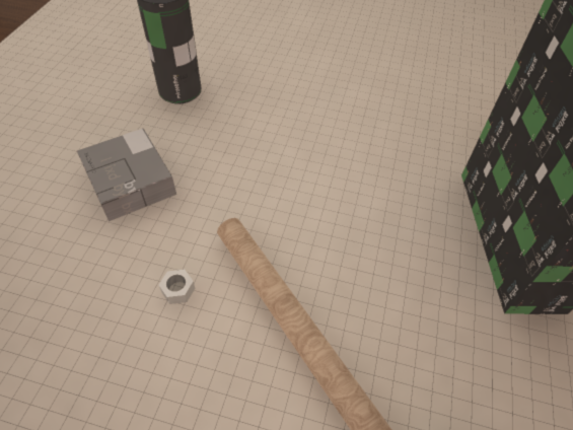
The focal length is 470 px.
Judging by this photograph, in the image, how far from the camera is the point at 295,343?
1.222 ft

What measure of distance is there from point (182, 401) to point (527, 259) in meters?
0.296

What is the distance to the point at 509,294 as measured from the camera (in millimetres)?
403

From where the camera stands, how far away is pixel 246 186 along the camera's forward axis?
0.497m

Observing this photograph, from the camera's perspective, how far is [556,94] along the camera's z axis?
339 millimetres

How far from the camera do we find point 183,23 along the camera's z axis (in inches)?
19.59

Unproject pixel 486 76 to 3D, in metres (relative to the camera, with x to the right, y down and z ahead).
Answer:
(0.270, -0.187, 0.628)

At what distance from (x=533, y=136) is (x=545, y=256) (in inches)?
3.75

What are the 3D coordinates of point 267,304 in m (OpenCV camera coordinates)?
(-0.016, 0.076, 0.396)

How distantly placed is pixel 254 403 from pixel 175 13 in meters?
0.384

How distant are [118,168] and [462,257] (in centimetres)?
35.0

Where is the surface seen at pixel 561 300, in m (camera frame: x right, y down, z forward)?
(0.233, 0.073, 0.392)

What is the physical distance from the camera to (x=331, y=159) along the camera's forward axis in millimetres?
524

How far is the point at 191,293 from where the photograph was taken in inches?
16.34

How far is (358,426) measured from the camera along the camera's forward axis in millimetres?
332

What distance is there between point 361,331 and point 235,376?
4.41 inches

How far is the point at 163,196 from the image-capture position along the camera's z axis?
478mm
